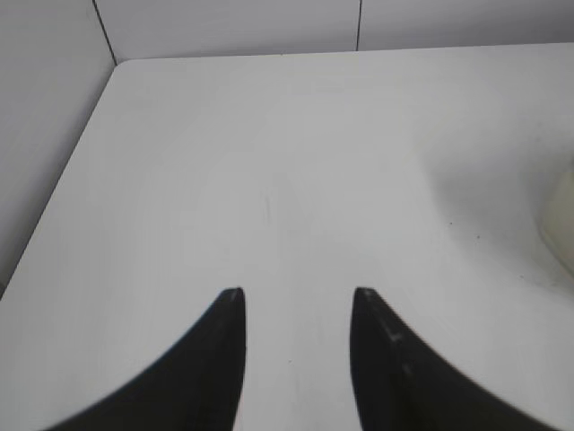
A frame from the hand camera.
The straight-line distance between the gripper tips and the bag at pixel 560,220 is 37.1 cm.
